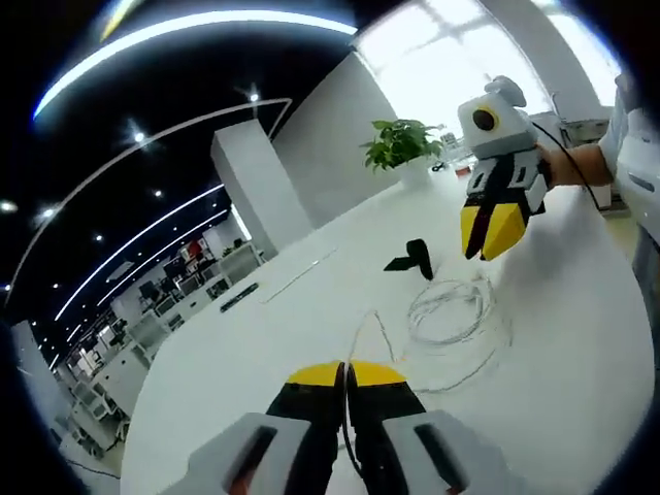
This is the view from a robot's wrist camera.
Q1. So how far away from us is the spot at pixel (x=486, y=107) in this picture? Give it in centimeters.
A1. About 12.6 cm

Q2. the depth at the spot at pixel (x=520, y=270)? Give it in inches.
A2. About 6.1 in

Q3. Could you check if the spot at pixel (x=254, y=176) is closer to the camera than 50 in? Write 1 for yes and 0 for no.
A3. 0

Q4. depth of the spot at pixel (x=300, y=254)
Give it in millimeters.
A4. About 778 mm

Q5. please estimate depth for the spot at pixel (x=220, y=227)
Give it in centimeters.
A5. About 495.7 cm

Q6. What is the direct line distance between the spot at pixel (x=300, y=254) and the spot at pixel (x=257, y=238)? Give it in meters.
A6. About 2.448 m

